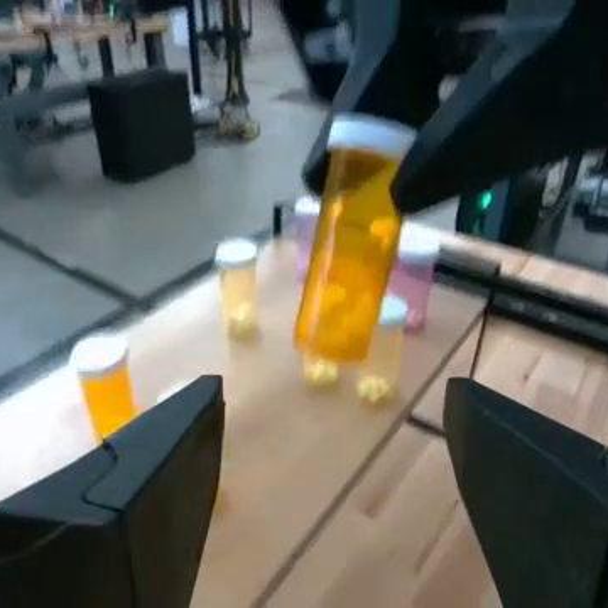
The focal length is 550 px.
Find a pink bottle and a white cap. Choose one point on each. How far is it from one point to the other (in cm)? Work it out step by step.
Pink bottle: at (418, 250), depth ≈ 35.3 cm
White cap: at (98, 353), depth ≈ 26.1 cm
Gap across the image ≈ 18.3 cm
Depth gap = 35.3 - 26.1 = 9.2 cm
Total distance = sqrt(gap across the image^2 + depth gap^2) = sqrt(18.3^2 + 9.2^2) = 20.5 cm
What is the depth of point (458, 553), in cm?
39.3
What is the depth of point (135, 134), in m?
3.056
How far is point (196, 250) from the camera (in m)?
2.520
